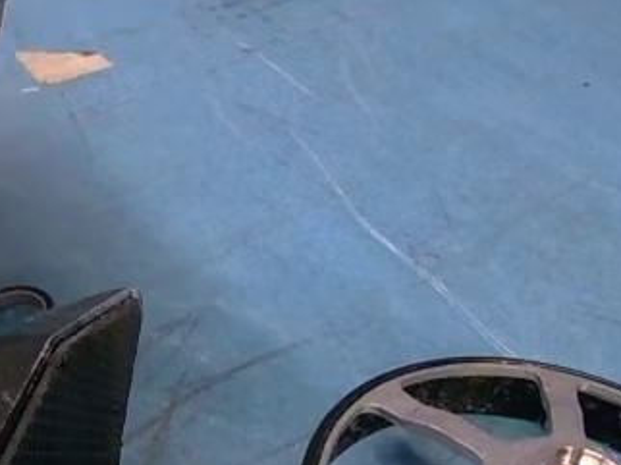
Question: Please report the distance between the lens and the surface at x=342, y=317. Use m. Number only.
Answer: 0.179

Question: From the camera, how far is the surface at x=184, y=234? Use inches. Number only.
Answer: 7.9

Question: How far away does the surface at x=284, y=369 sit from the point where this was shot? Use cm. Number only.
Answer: 16.7

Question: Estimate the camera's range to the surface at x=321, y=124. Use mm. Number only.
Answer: 237

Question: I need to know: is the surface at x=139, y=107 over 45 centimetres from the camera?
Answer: no

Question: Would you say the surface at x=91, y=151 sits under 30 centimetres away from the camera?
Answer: yes

